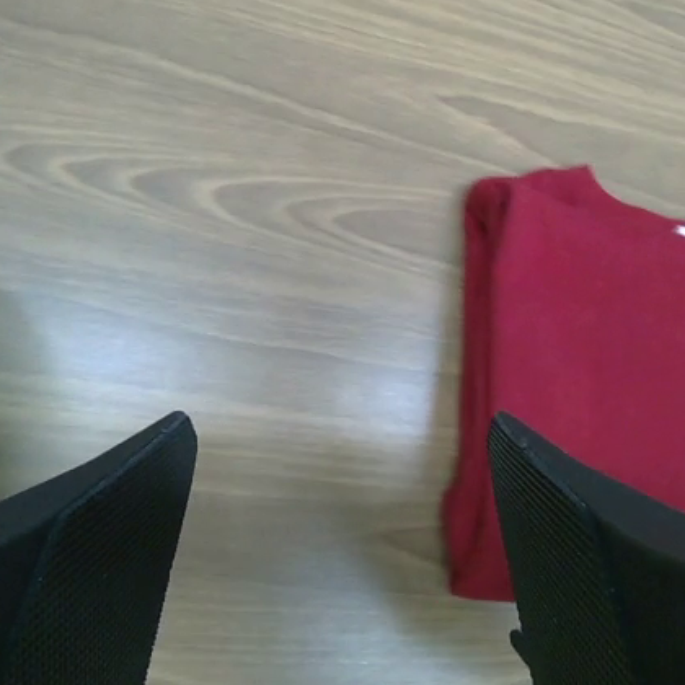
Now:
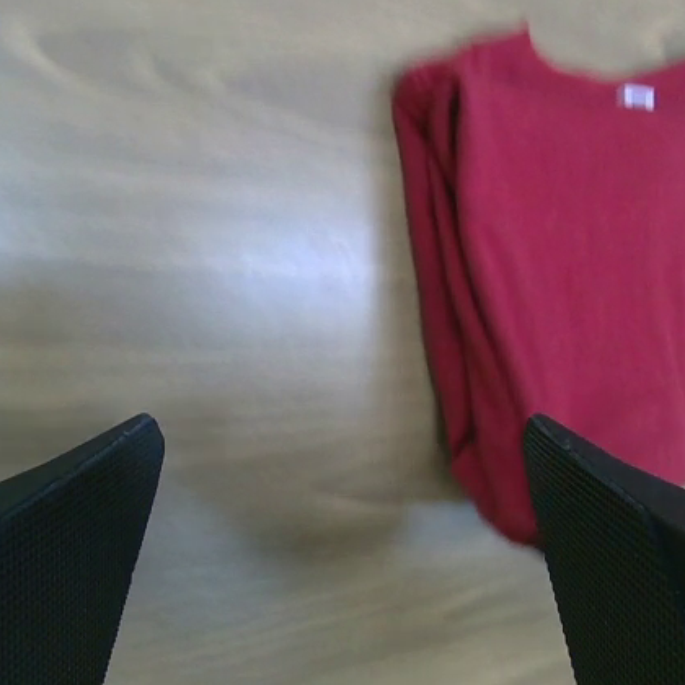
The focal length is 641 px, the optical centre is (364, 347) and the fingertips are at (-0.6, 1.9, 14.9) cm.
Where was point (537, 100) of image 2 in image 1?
[585, 214]
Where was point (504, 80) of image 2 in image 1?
[558, 197]
